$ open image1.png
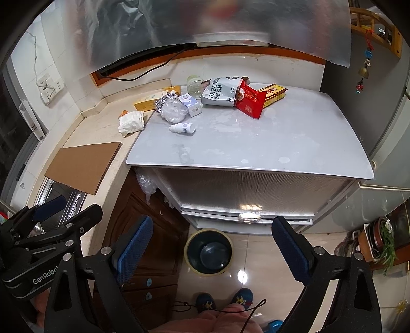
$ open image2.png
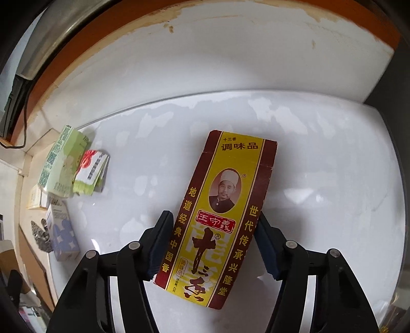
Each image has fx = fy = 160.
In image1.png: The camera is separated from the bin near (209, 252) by 898 mm.
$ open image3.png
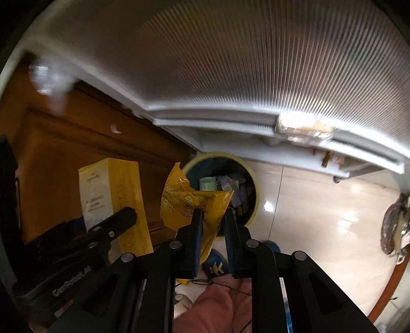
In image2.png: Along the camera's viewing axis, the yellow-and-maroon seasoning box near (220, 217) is 106 mm out.
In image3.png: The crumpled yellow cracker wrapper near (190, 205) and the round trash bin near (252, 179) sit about 288 mm from each other.
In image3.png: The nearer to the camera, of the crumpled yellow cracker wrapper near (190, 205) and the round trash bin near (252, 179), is the crumpled yellow cracker wrapper.
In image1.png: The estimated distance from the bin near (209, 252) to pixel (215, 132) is 779 mm.
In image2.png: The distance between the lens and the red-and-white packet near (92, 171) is 154 mm.
